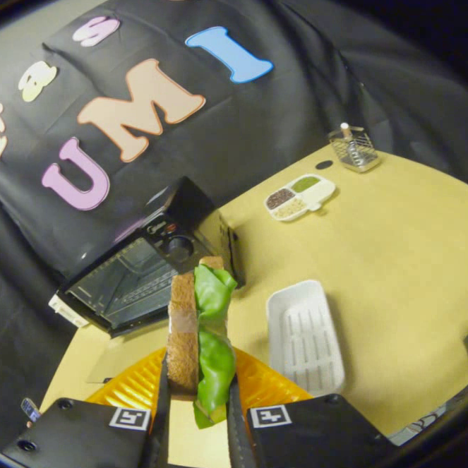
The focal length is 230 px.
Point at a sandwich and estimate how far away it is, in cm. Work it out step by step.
Pixel: (198, 346)
Edge pixels: (167, 341), (230, 342)
Size in the image = sqrt((230 - 167)^2 + (342 - 341)^2) = 63 px
Physical size ≈ 3.2 cm
Depth = focal length * physical size / size in the image = 230 * 3.2 / 63 = 11.7 cm
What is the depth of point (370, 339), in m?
0.20
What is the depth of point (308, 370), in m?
0.20
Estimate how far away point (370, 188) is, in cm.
35.5
